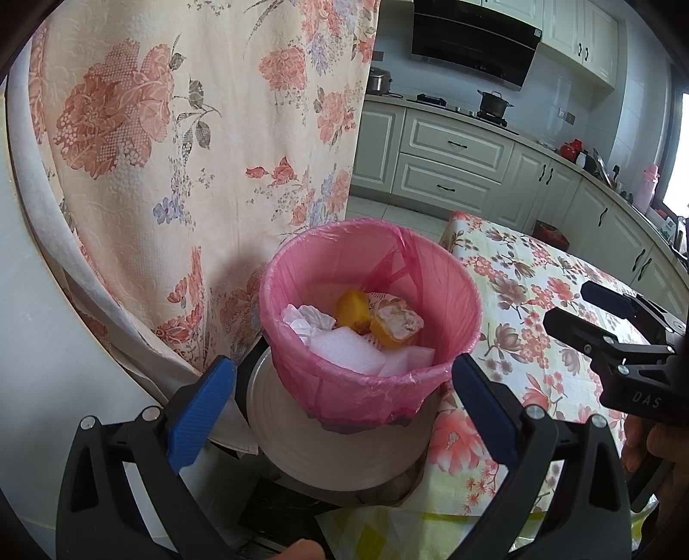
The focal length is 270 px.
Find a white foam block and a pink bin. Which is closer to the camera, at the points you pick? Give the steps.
White foam block: at (340, 346), depth ≈ 28.2 cm
Pink bin: at (367, 253), depth ≈ 37.4 cm
Compare the depths: 28.2 < 37.4
Closer: white foam block
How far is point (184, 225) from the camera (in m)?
0.20
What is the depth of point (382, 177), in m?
1.74
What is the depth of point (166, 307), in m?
0.18
